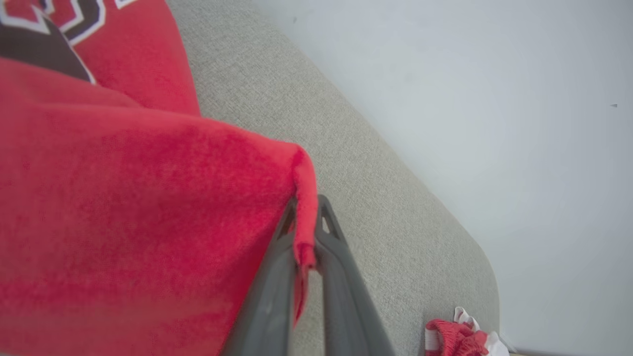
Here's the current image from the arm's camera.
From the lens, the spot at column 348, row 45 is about 16.0 inches away.
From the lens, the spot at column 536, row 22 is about 11.3 inches away.
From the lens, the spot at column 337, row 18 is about 15.2 inches away.
